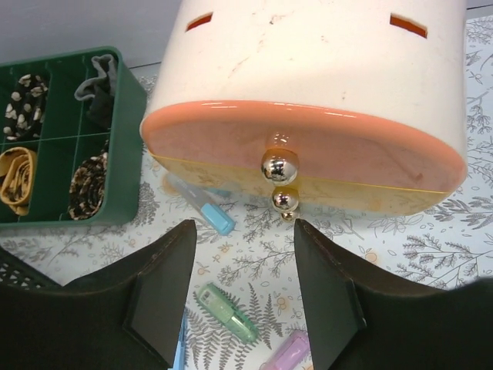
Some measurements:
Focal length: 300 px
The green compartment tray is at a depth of 15.6 inches.
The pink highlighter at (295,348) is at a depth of 13.4 inches.
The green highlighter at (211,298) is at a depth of 14.2 inches.
